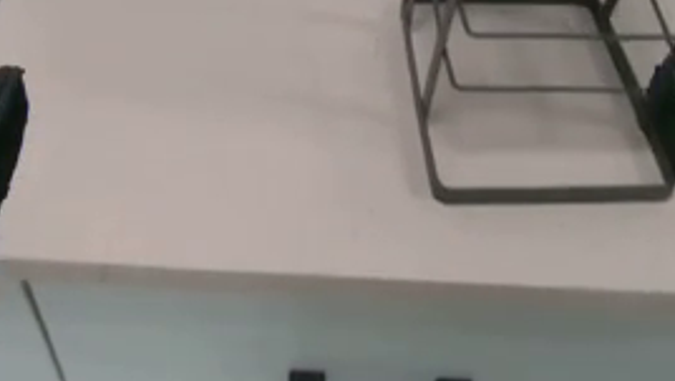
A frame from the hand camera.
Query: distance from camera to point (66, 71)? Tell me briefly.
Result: That's 43.0cm.
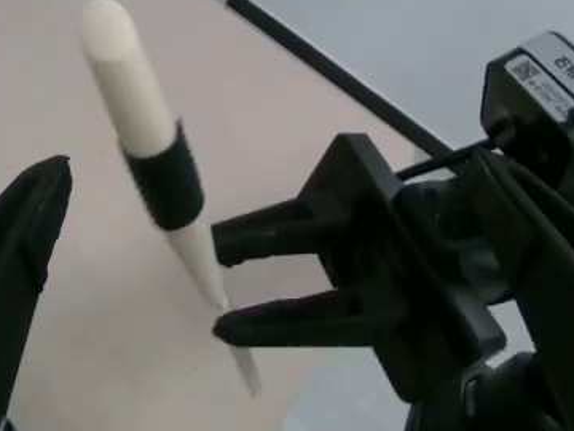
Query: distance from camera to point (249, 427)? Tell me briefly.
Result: That's 42.0cm.
